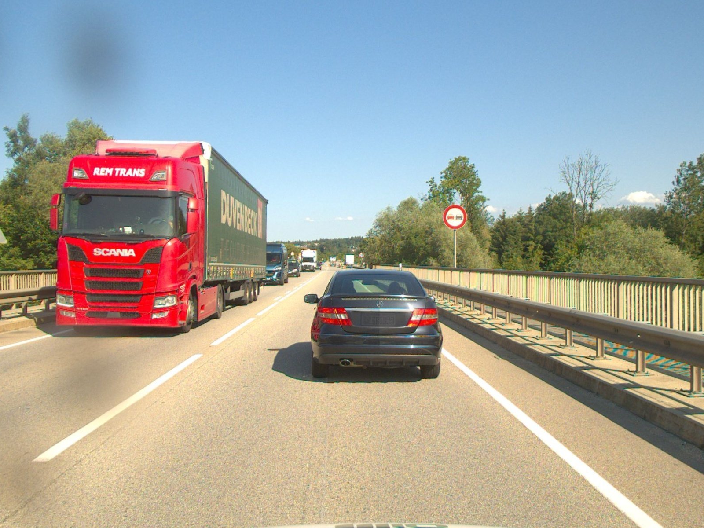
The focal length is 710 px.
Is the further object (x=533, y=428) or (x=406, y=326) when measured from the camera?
(x=406, y=326)

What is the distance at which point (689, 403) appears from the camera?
6.78 m

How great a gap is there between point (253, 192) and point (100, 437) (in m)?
19.3

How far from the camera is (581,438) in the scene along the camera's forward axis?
6142 millimetres

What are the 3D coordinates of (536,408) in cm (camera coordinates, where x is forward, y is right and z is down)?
(745, 193, 144)

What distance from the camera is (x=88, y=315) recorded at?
46.0ft

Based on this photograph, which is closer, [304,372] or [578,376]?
[578,376]

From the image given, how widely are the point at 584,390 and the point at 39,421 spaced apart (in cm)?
596

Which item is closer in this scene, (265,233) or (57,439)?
(57,439)

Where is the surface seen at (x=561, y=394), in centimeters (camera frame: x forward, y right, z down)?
(825, 243, 145)

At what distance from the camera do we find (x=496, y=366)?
10371 mm

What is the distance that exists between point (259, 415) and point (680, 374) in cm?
490

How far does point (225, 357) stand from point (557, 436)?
20.7 ft

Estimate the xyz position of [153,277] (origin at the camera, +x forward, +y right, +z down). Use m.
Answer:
(14.02, -3.91, 0.26)

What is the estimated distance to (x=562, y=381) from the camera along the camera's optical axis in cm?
903

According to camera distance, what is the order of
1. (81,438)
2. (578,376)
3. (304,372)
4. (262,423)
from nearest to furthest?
1. (81,438)
2. (262,423)
3. (578,376)
4. (304,372)

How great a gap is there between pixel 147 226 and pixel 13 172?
59.1 m

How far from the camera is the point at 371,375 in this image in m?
9.27

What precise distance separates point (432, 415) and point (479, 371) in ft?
9.69

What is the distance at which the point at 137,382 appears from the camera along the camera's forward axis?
8945mm

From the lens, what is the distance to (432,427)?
6.54 metres

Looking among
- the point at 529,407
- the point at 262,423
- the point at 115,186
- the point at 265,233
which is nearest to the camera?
the point at 262,423

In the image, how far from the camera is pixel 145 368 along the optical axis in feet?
33.1
